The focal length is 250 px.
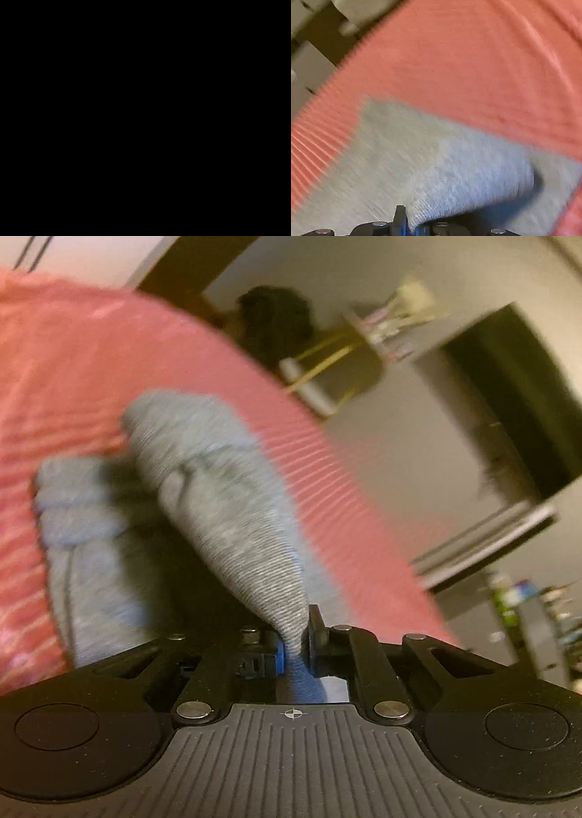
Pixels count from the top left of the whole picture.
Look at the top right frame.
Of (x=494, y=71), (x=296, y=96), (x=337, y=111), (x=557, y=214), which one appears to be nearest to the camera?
(x=557, y=214)

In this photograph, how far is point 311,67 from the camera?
1336 mm

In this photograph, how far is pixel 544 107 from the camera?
0.252 meters

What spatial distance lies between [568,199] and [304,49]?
146.6cm

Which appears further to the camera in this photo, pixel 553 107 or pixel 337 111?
pixel 337 111

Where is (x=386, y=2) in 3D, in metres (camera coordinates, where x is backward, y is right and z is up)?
(-1.261, -0.250, 0.621)

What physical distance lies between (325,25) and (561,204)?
1534 millimetres

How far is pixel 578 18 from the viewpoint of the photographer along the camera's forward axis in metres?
0.306

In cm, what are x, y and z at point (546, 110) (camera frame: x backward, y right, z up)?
(-24.8, 11.3, 1.0)

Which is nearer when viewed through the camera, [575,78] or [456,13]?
[575,78]

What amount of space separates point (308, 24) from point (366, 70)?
1077mm

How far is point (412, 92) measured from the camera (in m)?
0.385

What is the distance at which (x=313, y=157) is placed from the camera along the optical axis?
0.400m

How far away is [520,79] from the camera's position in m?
0.290

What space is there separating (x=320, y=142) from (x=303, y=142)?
0.079 meters

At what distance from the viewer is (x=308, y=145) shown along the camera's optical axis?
0.438 m

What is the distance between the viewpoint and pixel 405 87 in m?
0.403

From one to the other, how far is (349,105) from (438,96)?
0.193m

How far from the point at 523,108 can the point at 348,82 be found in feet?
1.284

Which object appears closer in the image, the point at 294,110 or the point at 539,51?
the point at 539,51

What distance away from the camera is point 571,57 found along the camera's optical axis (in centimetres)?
27.3

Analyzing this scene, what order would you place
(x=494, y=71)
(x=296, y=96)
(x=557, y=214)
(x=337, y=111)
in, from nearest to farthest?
(x=557, y=214), (x=494, y=71), (x=337, y=111), (x=296, y=96)

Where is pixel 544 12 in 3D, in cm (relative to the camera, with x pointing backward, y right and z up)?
(-35.2, 16.9, 16.7)
